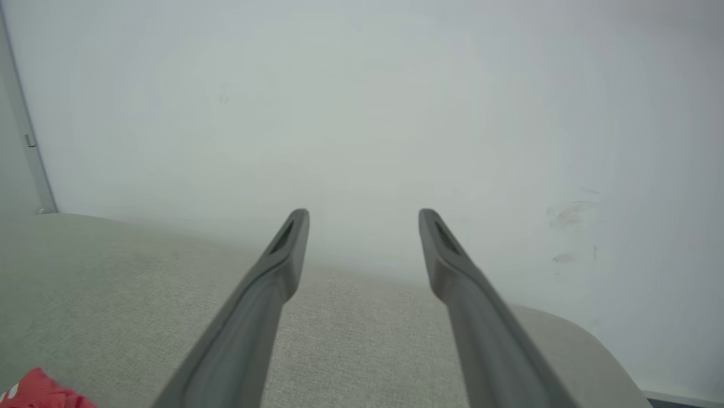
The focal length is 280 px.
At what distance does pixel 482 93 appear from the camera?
495 mm

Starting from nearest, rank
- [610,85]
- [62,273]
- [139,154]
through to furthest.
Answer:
[62,273]
[610,85]
[139,154]

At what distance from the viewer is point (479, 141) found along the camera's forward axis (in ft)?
1.706

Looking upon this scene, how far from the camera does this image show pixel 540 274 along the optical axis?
0.573 metres

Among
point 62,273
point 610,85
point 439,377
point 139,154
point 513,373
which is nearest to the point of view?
point 513,373

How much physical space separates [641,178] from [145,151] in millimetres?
1085

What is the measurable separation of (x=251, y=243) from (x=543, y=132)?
683 mm

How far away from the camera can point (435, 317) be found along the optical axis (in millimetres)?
382

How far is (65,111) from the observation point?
71.6 centimetres

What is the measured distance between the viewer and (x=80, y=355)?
0.261 metres

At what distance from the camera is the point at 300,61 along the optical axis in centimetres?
54.5

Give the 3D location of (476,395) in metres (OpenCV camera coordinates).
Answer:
(0.026, 0.044, 0.061)

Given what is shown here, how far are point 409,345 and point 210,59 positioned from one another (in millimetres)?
659

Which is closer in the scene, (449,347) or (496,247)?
(449,347)

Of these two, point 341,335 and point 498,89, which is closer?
point 341,335

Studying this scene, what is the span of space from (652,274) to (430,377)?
1.853 feet

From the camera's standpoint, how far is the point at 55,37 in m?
0.652

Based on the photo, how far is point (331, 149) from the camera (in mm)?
585

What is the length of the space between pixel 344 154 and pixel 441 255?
1.694 ft

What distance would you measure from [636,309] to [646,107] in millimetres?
412

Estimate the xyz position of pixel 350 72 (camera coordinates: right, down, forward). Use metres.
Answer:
(-0.019, -0.245, 0.531)

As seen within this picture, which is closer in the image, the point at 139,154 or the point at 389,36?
the point at 389,36

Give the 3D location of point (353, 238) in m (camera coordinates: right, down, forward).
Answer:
(-0.015, 0.090, 0.639)
